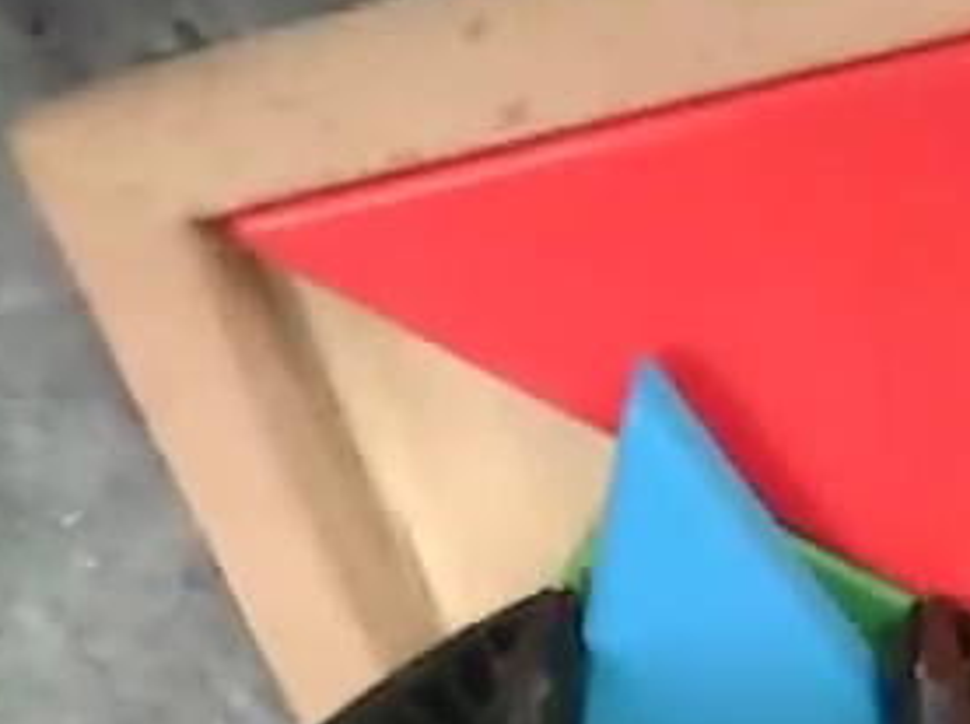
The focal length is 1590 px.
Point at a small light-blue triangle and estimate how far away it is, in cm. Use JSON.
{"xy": [730, 711], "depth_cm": 11.8}
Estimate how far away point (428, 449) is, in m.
0.128
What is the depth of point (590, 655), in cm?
12.0
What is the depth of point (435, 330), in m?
0.116
